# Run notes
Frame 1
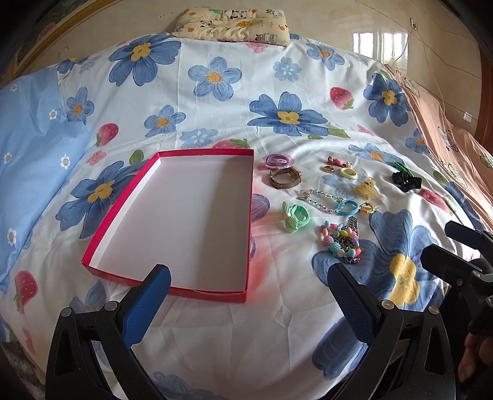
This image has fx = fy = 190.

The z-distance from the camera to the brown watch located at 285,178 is 363 millimetres.
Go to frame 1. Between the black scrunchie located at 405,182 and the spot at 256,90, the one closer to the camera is the black scrunchie located at 405,182.
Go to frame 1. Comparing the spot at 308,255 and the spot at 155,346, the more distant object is the spot at 308,255.
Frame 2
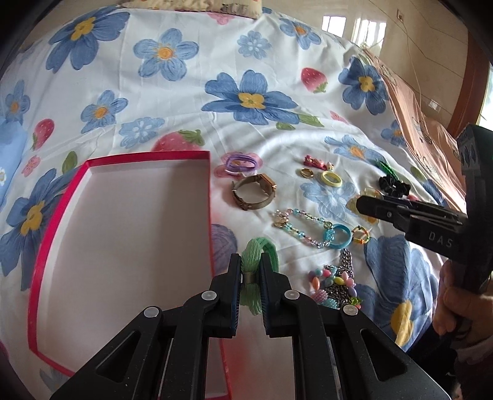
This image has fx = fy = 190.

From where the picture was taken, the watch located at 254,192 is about 269 millimetres away.
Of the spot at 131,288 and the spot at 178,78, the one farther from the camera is the spot at 178,78.
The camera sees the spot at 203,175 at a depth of 252 millimetres.
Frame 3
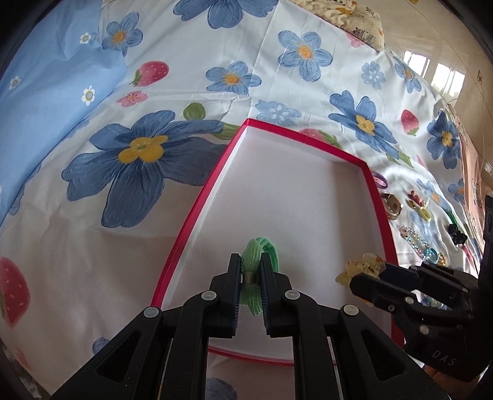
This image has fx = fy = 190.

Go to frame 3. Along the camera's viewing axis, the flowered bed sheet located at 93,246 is 150 millimetres out.
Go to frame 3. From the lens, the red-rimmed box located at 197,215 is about 159 millimetres away.
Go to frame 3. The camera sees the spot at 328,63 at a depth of 407 millimetres.
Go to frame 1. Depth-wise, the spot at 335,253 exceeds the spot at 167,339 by 69 millimetres.
